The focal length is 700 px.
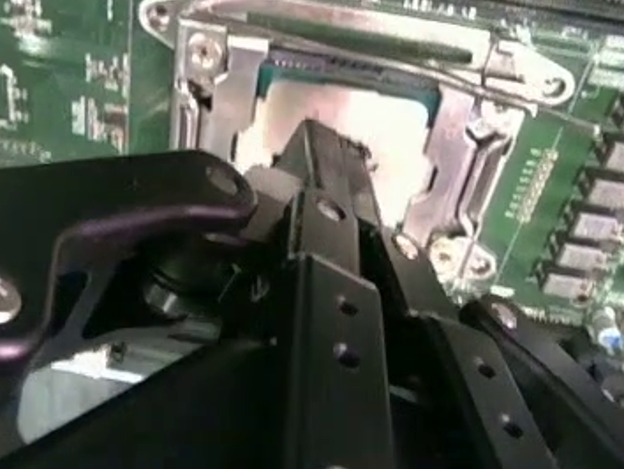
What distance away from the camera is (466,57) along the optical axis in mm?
162

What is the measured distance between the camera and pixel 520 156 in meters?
0.18

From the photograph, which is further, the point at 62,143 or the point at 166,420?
the point at 62,143

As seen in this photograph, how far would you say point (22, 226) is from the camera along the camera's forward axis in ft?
0.26

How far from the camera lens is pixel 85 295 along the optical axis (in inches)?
3.71

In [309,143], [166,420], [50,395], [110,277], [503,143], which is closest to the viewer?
[166,420]

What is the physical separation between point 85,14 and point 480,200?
0.11 metres

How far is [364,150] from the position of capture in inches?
6.77

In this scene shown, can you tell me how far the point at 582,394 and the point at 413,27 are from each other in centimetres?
8.9

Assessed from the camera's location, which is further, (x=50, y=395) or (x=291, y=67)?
(x=50, y=395)

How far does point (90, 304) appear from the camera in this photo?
3.83 inches

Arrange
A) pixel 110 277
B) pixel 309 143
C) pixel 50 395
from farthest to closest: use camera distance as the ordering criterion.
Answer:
pixel 50 395 → pixel 309 143 → pixel 110 277

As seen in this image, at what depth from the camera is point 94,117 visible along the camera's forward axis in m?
0.18

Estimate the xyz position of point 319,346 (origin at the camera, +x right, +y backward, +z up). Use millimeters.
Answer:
(1, -82, -13)

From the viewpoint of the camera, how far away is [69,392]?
0.22 meters

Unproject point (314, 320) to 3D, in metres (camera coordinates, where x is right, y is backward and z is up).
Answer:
(0.000, -0.086, -0.010)

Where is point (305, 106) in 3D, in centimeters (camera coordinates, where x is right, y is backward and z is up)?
(-0.2, -16.6, 3.1)

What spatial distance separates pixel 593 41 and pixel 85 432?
142 millimetres

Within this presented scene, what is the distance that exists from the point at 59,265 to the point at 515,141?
0.421ft

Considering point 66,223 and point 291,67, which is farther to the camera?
point 291,67

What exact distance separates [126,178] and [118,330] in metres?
0.02

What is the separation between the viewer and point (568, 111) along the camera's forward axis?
0.564ft

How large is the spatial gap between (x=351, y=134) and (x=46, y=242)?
10.2cm
